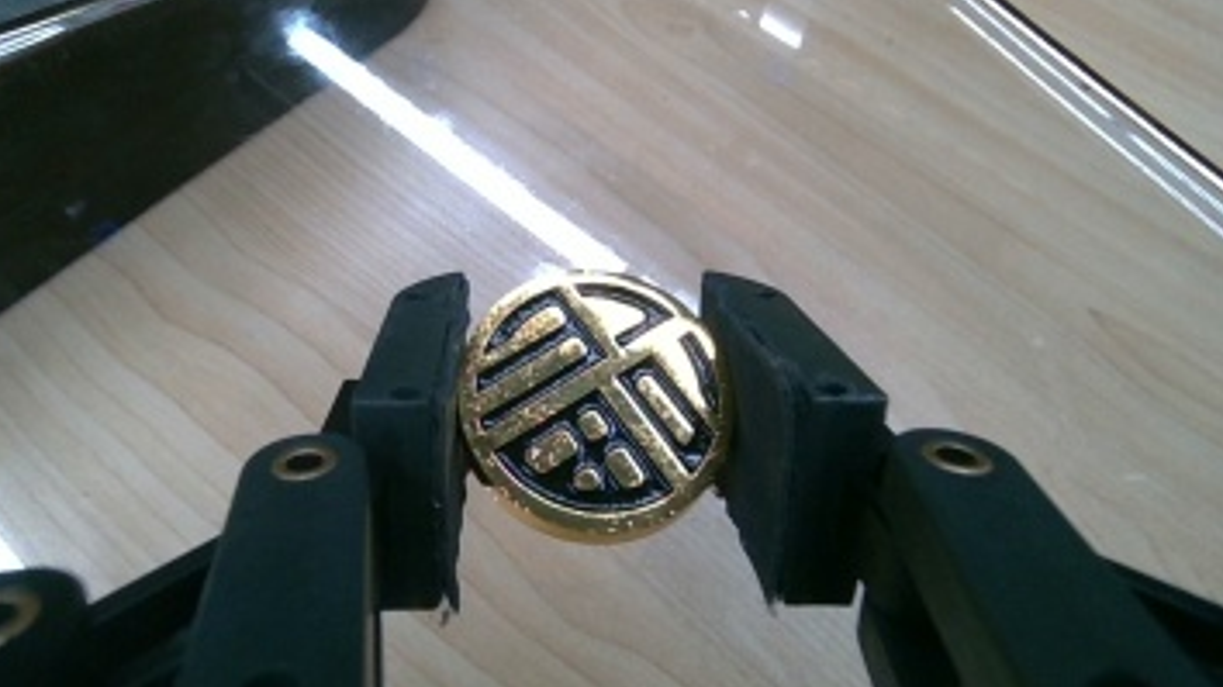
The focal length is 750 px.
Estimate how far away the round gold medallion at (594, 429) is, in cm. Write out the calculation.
Actual span ≈ 3.2 cm
Opposite edges: (594, 274), (594, 540)
Apparent span = 540 - 274 = 266 px
Depth = focal length · actual span / apparent span = 750 · 3.2 / 266 = 9.0 cm
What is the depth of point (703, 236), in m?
0.228
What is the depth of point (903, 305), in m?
0.221
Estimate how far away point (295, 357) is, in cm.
20.2
